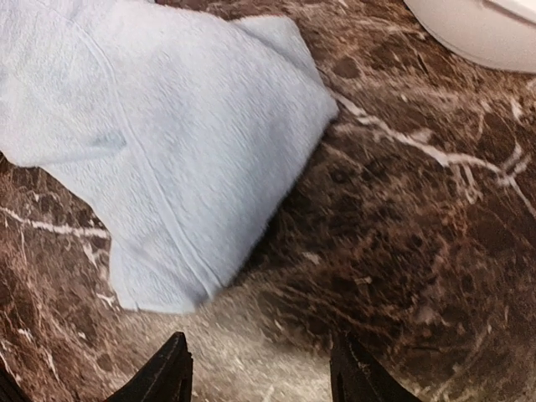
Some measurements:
### For someone facing the lens head-on, which arm, right or left, would have to reach across their body to touch the cloth at x=181, y=119?
a) left
b) right
a)

### With 12 o'clock as straight ahead, which is closer to the direction of the cloth at x=181, y=119 for a viewer at the camera looking where it looks: 9 o'clock or 3 o'clock?
a) 9 o'clock
b) 3 o'clock
a)

### Someone sees this photo directly on a screen. Which half, right or left, should they look at to find the part of the cream basin at x=481, y=35?
a) right
b) left
a)

